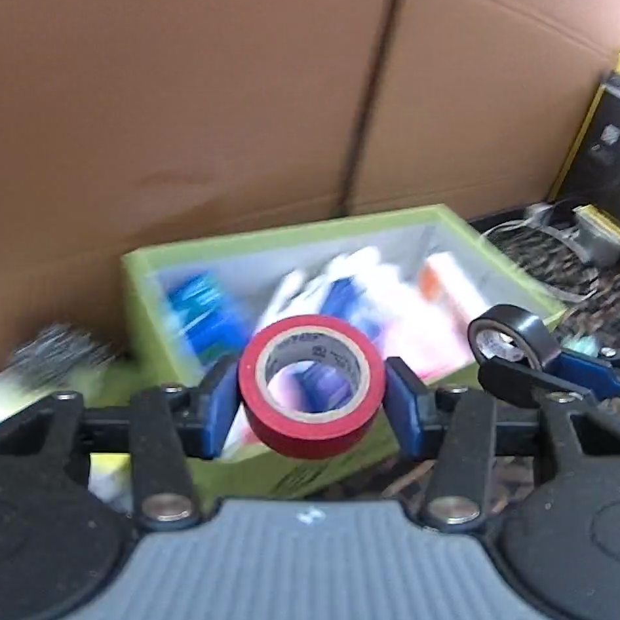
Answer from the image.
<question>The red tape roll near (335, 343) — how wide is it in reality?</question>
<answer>about 1.5 in</answer>
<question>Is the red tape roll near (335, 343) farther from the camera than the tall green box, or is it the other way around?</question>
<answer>the tall green box</answer>
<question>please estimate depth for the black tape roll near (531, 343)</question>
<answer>about 8.8 in</answer>
